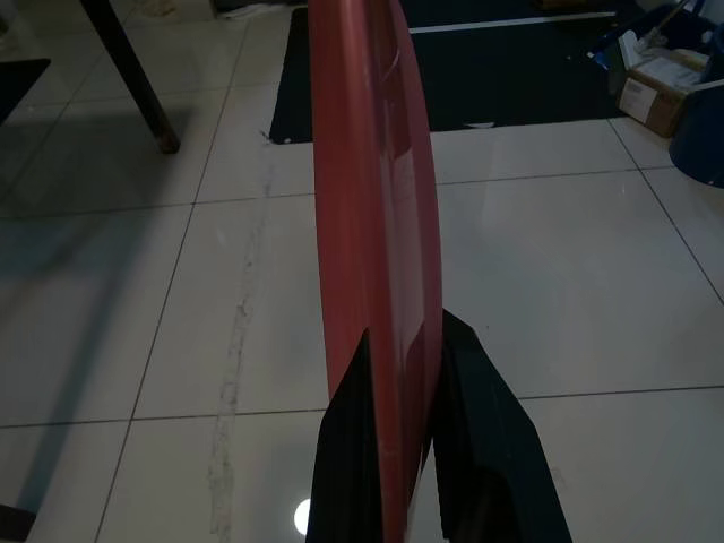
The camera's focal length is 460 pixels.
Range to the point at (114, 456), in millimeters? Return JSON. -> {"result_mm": 812}
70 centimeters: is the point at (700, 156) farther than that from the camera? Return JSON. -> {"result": true}
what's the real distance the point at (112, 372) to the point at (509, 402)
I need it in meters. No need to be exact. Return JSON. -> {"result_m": 1.00}
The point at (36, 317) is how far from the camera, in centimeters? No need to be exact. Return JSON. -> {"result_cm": 100}
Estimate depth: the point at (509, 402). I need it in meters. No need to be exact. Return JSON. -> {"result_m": 0.07}
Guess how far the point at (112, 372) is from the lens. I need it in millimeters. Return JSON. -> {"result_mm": 909}
